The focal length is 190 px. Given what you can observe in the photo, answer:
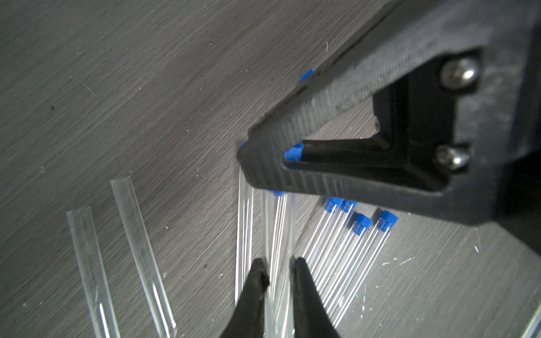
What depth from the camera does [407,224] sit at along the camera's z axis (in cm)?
22.4

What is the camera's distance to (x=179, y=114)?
200 mm

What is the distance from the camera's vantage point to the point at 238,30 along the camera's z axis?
0.710 ft

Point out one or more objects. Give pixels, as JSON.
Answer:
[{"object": "clear test tube", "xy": [279, 234]}]

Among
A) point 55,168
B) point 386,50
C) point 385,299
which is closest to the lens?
point 386,50

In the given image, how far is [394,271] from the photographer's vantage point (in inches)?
8.57

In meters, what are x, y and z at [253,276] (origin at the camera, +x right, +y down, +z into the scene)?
(-0.007, 0.039, 0.072)

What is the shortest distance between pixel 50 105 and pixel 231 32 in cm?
19.4

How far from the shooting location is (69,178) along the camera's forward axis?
181 mm

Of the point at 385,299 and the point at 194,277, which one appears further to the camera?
the point at 385,299

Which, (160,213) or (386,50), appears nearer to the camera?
(386,50)

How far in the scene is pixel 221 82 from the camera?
209mm

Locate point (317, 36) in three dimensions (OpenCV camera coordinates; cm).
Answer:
(5.5, -14.7, 22.9)

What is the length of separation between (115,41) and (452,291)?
46.3 centimetres

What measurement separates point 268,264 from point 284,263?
0.325 feet

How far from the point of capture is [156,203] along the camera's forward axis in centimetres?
18.9

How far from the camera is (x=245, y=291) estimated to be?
0.215 ft

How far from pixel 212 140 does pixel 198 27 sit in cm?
12.1
